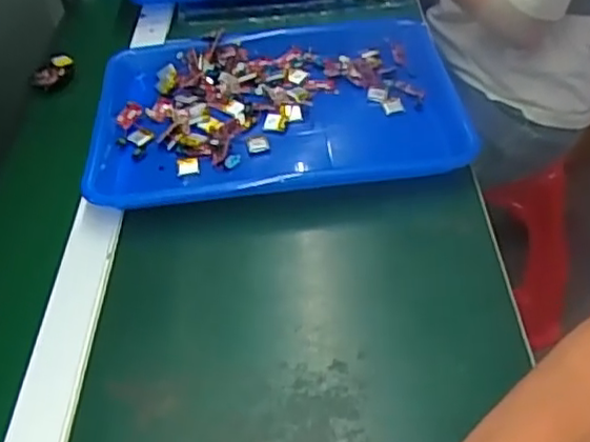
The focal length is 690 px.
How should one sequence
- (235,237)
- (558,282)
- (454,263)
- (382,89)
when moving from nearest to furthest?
(454,263) → (235,237) → (382,89) → (558,282)

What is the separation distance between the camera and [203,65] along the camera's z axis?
711 millimetres

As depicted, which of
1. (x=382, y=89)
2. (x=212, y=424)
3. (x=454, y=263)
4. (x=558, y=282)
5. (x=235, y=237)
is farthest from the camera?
(x=558, y=282)

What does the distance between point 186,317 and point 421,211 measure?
206mm

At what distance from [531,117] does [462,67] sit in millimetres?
121

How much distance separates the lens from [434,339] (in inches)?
18.67

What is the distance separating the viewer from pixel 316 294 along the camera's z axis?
0.505m

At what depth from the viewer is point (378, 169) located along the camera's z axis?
569 mm

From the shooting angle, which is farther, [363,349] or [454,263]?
[454,263]

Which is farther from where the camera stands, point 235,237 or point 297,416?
point 235,237

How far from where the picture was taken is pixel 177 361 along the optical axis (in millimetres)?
473

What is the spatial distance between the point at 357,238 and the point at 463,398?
0.524 feet

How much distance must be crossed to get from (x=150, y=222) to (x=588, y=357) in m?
0.351

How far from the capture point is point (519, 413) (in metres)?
0.369

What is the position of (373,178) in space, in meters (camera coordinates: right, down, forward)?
(0.066, -0.036, 0.577)

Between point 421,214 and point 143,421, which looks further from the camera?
point 421,214

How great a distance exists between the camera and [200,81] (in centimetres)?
70.0

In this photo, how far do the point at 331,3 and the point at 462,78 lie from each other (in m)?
0.259

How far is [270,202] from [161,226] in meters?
0.094

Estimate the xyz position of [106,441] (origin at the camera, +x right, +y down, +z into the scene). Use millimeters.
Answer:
(-117, 137, 428)

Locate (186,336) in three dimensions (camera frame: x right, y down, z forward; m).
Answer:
(-0.077, 0.081, 0.487)

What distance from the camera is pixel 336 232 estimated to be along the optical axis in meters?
0.566

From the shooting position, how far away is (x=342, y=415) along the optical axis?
1.412ft
